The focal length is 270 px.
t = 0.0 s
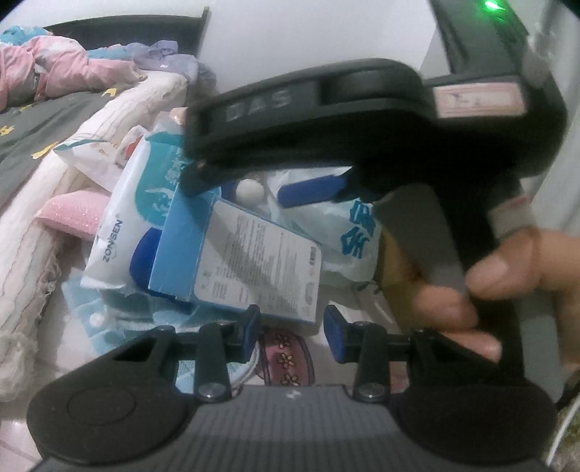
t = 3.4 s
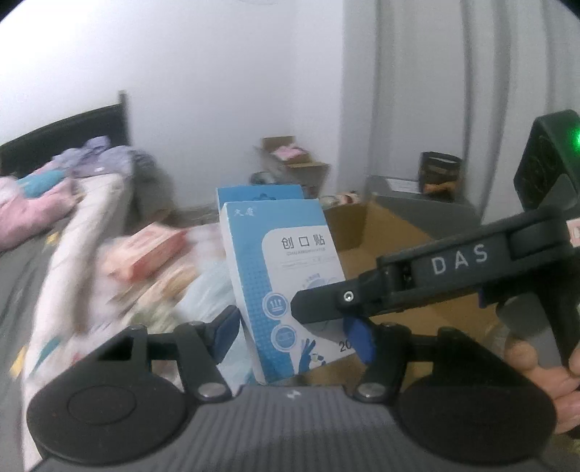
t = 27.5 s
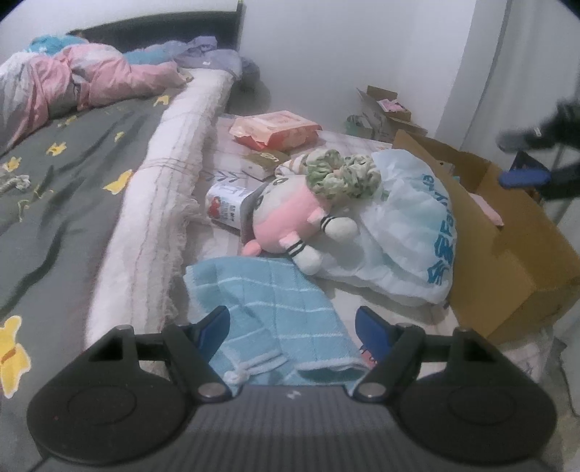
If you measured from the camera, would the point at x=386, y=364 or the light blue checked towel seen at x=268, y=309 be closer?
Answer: the point at x=386, y=364
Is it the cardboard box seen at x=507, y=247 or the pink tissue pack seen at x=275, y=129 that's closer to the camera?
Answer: the cardboard box
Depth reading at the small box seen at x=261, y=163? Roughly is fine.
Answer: approx. 17 inches
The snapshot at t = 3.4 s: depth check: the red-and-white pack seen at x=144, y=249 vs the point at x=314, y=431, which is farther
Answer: the red-and-white pack seen at x=144, y=249
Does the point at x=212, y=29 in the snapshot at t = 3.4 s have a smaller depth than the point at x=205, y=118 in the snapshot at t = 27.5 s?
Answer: no
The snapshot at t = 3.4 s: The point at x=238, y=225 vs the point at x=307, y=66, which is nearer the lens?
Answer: the point at x=238, y=225
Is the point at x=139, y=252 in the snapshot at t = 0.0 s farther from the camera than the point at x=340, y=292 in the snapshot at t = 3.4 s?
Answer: yes
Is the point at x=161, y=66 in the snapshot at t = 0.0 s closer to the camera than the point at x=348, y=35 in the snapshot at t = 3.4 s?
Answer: yes
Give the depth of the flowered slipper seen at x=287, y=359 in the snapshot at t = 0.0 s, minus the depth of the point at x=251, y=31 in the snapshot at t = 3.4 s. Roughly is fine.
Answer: -50 inches
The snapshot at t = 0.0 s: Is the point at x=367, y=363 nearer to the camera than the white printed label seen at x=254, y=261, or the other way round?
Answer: the point at x=367, y=363
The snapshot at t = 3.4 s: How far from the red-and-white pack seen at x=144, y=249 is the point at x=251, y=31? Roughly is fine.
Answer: approx. 73 inches
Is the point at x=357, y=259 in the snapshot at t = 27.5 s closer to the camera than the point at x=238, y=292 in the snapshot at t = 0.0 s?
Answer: no
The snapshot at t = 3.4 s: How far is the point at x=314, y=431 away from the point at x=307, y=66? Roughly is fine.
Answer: approx. 83 inches
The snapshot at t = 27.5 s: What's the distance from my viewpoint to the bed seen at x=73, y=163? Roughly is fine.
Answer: approx. 13 inches
